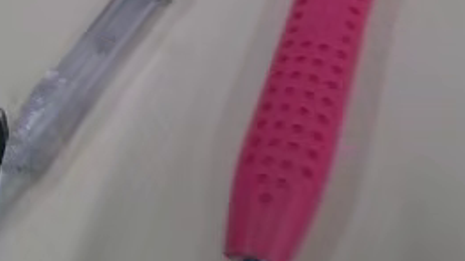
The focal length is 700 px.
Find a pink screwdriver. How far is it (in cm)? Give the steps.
Position in the image: (297, 123)
Edges: (233, 188), (314, 214)
Span in pixels = sqrt((314 - 233)**2 + (214 - 188)**2) = 85 px
True span ~ 2.0 cm
Depth = focal length * true span / span in pixels = 700 * 2.0 / 85 = 16.5 cm
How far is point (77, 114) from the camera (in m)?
0.192
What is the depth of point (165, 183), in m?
0.180
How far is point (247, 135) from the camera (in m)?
0.171
